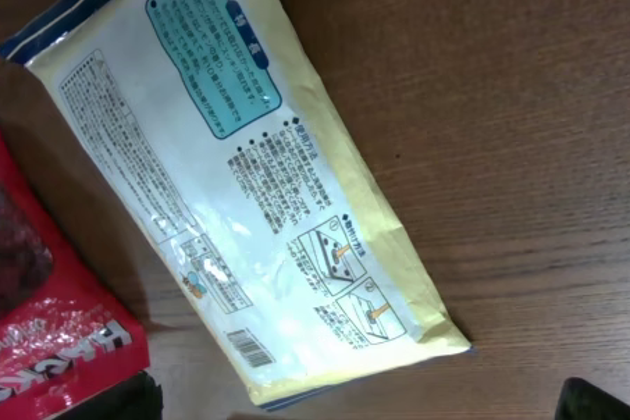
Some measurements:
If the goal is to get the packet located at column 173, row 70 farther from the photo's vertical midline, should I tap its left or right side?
right
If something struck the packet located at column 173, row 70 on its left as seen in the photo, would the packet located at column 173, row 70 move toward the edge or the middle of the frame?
the middle
